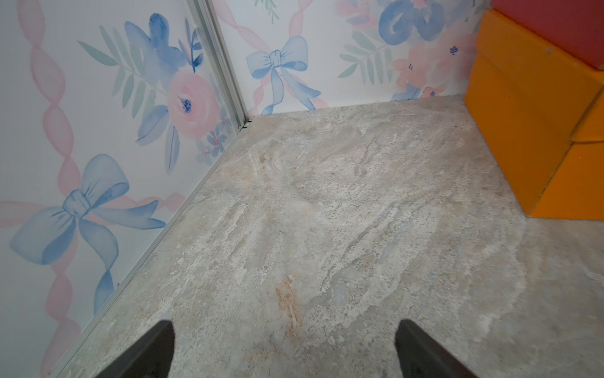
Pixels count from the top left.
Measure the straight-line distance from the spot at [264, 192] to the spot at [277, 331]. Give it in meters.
0.186

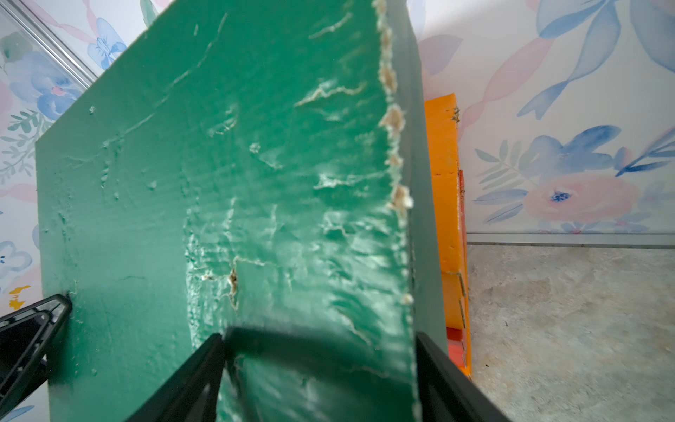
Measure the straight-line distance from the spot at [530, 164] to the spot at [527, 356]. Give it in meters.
0.301

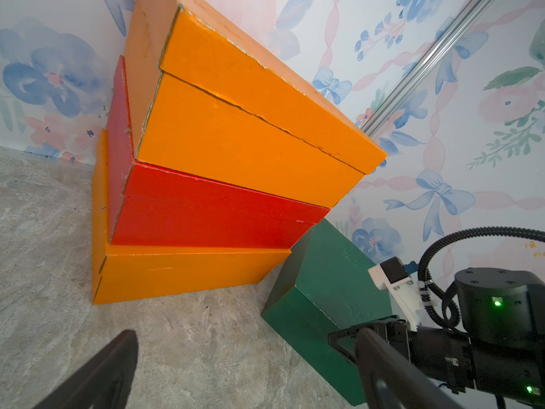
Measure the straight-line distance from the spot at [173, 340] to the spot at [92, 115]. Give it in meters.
0.417

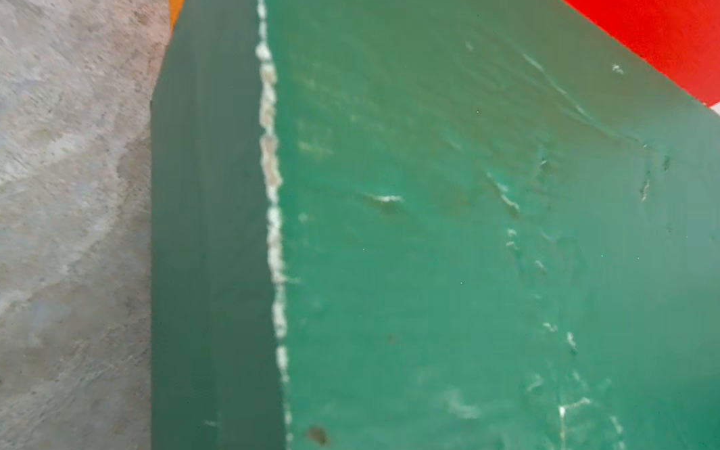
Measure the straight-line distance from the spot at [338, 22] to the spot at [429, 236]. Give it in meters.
0.045

